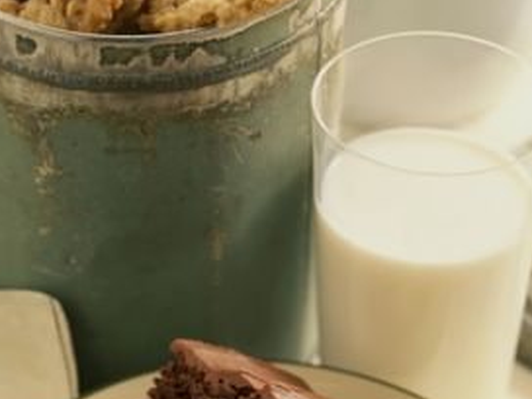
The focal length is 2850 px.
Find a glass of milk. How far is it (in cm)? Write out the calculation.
Position in the image: (429, 212)
Edge pixels: (425, 396), (429, 32)
Span in the image = sqrt((429 - 425)**2 + (396 - 32)**2) = 364 px
Real span ~ 12.8 cm
Distance = focal length * real span / span in the image = 2850 * 12.8 / 364 = 100.2 cm
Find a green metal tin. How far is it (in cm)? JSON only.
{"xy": [122, 167], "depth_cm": 96.3}
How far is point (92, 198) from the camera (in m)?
0.971
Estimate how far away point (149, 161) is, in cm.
96.2
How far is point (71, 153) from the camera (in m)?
0.962
